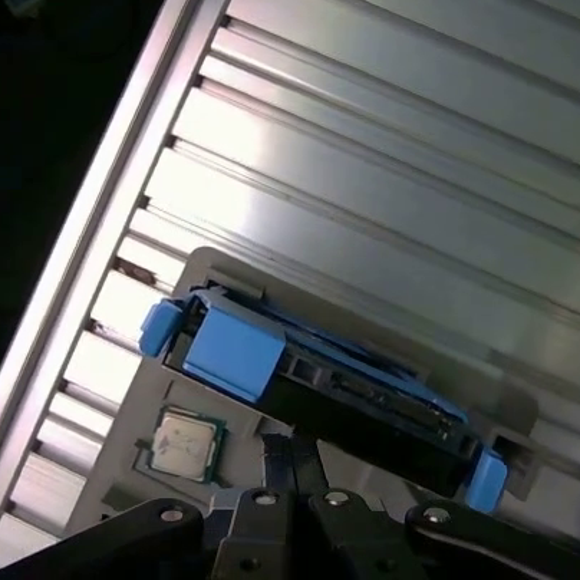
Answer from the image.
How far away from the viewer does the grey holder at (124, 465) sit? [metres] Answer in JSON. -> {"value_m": 0.32}
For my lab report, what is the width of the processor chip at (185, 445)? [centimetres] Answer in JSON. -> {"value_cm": 4}
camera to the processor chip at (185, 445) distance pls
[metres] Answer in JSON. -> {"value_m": 0.31}
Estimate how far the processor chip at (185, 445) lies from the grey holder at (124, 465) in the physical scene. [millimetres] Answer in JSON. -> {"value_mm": 40}
